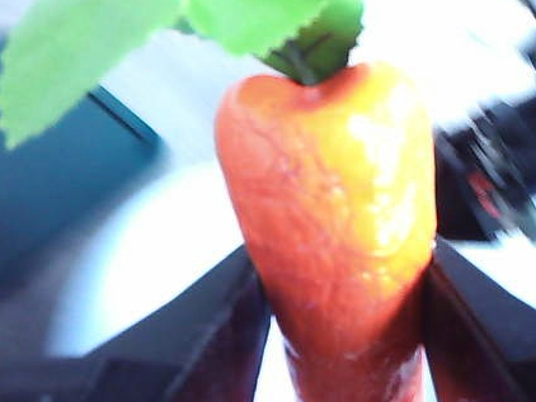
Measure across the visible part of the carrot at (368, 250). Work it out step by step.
Real size ≈ 3.4 cm
Endpoints: (253, 263), (433, 243)
Size in pixels = √((433 − 253)² + (263 − 243)²) = 181 px
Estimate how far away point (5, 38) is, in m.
0.45
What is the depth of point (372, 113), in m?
0.09
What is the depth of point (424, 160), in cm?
9.9
